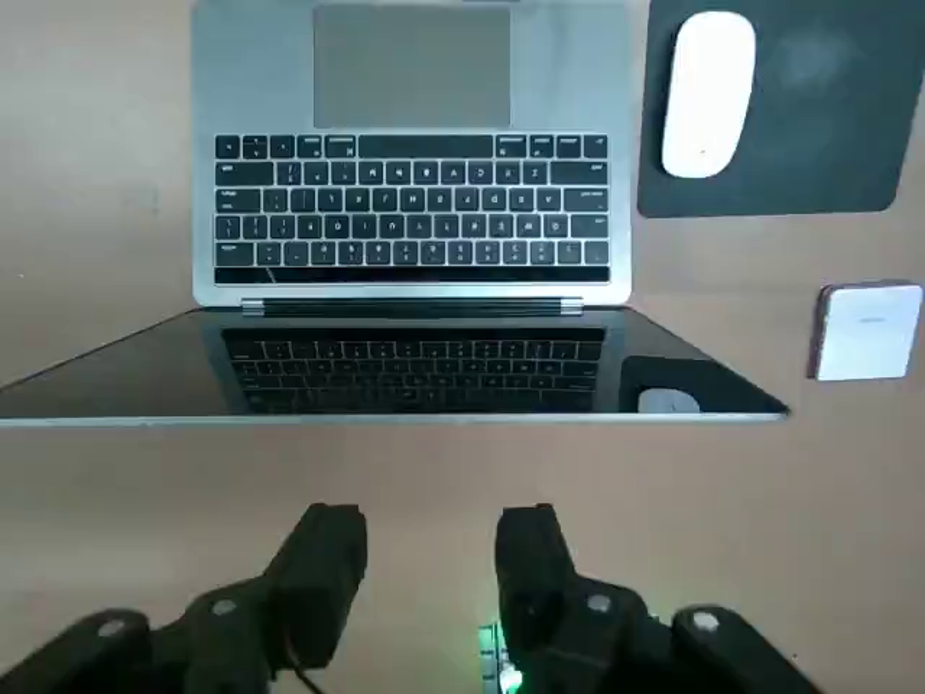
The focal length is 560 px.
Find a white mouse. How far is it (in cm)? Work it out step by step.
Position in the image: (714, 49)
Endpoints: (669, 90), (749, 100)
Apparent size = sqrt((749 - 669)**2 + (100 - 90)**2) = 81 px
Physical size ~ 5.9 cm
Depth = focal length * physical size / apparent size = 560 * 5.9 / 81 = 40.8 cm
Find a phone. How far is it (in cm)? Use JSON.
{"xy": [865, 321], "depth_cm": 47.1}
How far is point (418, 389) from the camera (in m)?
0.219
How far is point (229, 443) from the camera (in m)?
0.536
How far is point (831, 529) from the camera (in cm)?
56.4
